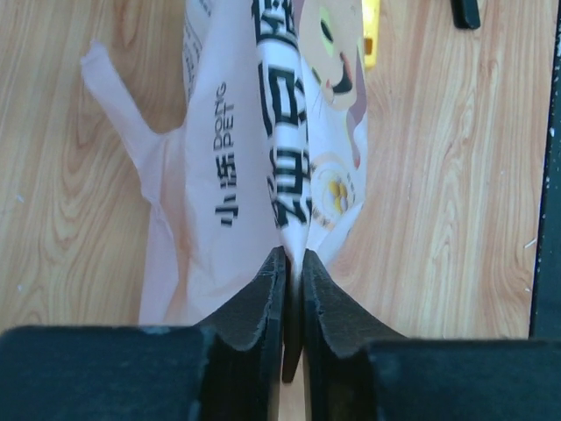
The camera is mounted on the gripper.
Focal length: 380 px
how far left or right do the fingers have to go to be in line with the bag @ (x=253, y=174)
Answer in meters. Answer in a sentence.
=> Lining my fingers up with the bag takes a sideways move of 0.017 m to the left.
Give the along-axis distance from the fingertip plane to the bag. Answer in meters. Answer in a sentence.
=> Counting only the direction the gripper points, the bag is ahead of the jaw tips by 0.031 m.
